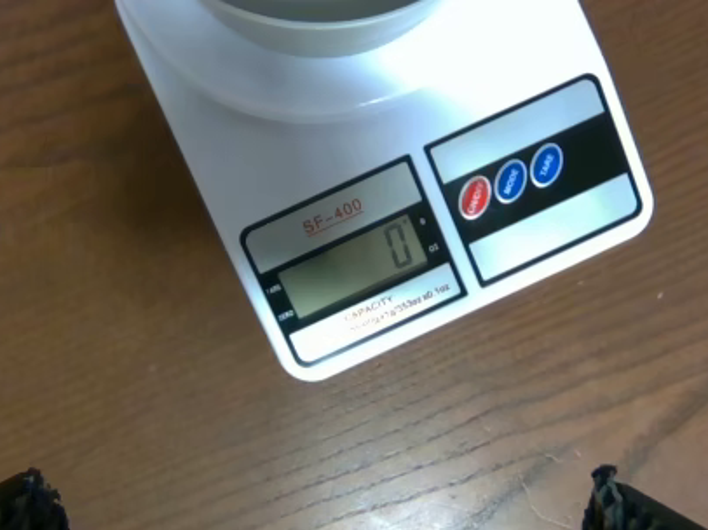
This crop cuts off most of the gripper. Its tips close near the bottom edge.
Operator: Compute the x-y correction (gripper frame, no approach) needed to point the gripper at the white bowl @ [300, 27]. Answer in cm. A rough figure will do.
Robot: left 1, then up 7
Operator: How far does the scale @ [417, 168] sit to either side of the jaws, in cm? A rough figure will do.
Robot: right 3
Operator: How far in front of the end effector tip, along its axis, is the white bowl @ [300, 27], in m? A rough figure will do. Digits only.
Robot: 0.08
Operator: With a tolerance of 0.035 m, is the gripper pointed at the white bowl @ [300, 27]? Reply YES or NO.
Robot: NO
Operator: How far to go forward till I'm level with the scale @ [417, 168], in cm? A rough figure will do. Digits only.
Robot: 14
